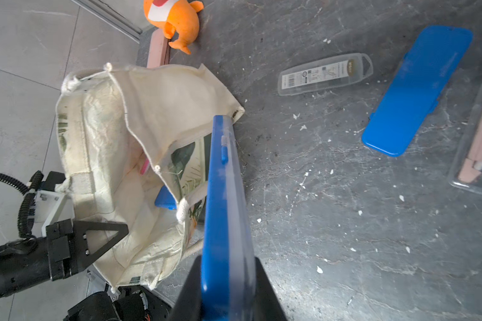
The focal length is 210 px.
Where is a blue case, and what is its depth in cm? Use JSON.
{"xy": [222, 200], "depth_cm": 9.3}
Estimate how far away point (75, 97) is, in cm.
27.0
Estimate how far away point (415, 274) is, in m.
0.252
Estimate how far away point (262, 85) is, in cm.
42.8
